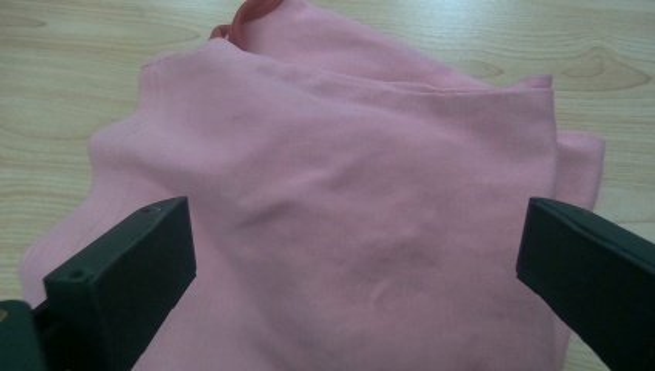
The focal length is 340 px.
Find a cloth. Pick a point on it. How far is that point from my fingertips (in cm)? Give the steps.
Where the fingertips would meet: pixel (353, 204), depth ~ 11.2 cm
Cloth: pixel (348, 201), depth ~ 11.8 cm
Ahead = object depth - fingertip depth = 11.8 - 11.2 = 0.6 cm
Right of the fingertips ~ -0.1 cm
Down from the fingertips ~ -0.1 cm
Distance = sqrt(ahead**2 + right**2 + down**2) = sqrt(0.6**2 + (-0.1)**2 + (-0.1)**2) = 0.6 cm
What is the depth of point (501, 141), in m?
0.13
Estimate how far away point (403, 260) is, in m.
0.12
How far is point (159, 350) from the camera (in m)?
0.11
